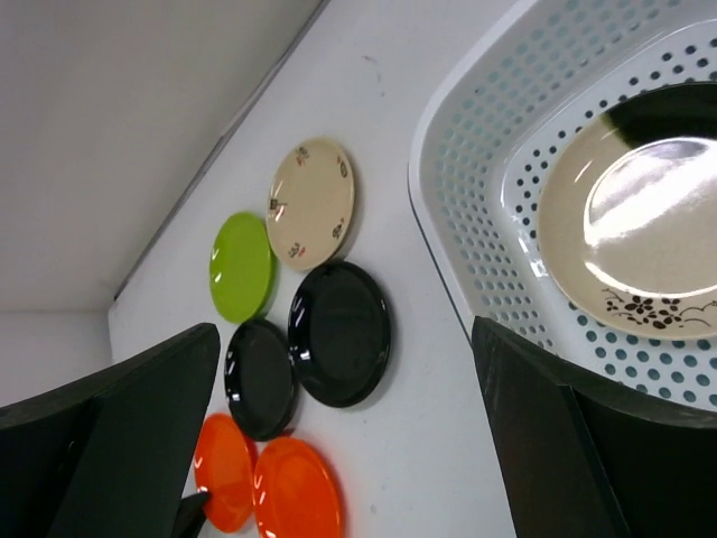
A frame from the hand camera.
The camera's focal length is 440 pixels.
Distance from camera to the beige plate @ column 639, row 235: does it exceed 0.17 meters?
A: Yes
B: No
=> A: Yes
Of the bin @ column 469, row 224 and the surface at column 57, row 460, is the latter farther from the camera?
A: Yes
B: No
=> B: No
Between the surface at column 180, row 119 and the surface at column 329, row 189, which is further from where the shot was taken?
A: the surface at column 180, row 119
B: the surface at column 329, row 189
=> A: the surface at column 180, row 119
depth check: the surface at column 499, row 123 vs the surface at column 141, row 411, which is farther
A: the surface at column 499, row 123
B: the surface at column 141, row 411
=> A: the surface at column 499, row 123
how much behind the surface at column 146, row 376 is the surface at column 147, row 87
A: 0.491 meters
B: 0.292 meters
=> A: 0.491 meters
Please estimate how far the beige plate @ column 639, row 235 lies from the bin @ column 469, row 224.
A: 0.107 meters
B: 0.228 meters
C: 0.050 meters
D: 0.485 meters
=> A: 0.107 meters
